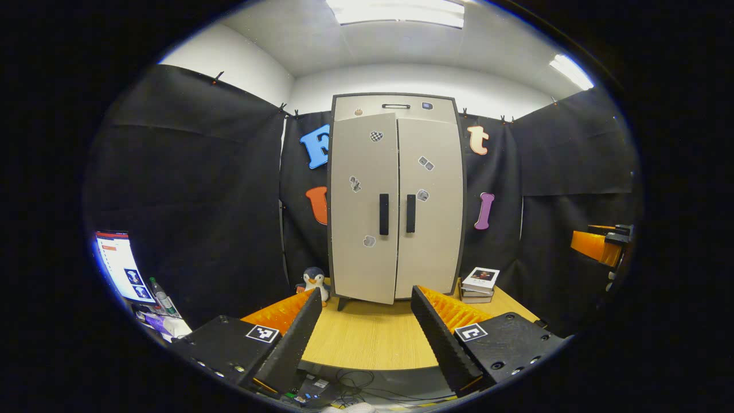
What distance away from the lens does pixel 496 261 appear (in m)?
0.83

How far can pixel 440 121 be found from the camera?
46.4cm

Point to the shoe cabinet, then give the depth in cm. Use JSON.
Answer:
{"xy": [395, 201], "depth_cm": 43.8}

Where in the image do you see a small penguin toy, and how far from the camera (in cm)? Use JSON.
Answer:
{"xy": [313, 281], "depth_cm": 61.6}

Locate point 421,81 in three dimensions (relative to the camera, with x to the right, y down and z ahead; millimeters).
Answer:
(440, -1169, 1085)

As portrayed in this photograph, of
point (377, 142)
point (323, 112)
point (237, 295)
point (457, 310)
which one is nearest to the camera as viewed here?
point (457, 310)

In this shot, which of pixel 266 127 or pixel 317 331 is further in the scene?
pixel 266 127

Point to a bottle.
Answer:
[160,293]

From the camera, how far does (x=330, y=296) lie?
694mm

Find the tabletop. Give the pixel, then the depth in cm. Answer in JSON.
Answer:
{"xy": [367, 338], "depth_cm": 45.1}

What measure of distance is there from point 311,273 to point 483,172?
1.00m

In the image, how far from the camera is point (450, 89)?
1.05 meters

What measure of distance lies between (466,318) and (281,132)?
1.15m

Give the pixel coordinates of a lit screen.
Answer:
(120, 267)

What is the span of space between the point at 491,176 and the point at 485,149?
18.7cm

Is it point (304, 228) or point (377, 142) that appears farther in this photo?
point (304, 228)

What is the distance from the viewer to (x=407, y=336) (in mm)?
444

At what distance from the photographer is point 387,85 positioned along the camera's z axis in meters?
1.13

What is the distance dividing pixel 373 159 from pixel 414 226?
0.22m

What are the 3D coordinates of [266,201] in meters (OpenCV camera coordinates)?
(-0.542, -0.049, 0.881)

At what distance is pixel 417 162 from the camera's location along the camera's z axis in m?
0.44

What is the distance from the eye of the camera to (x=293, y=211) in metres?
1.00
